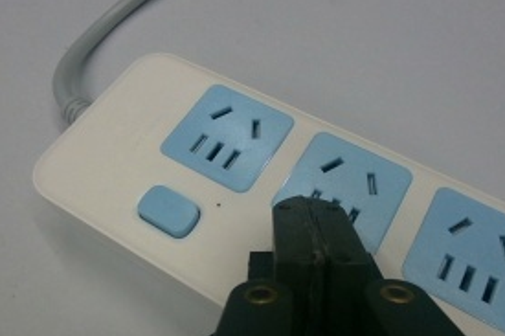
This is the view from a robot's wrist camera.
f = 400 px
[request] Would the blue rocker switch at pixel (168,212) make it through a 2.4 centimetres-wide passage? Return a boolean.
[reply] true
[request] What depth would a depth sensor at the camera report for the blue rocker switch at pixel (168,212)?
[reply] 11.8 centimetres
